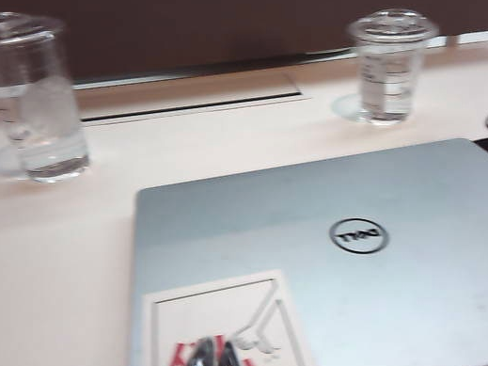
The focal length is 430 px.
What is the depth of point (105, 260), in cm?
34.1
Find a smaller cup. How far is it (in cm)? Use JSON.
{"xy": [392, 36], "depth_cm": 45.3}
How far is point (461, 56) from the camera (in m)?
0.716
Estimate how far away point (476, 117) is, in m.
0.517
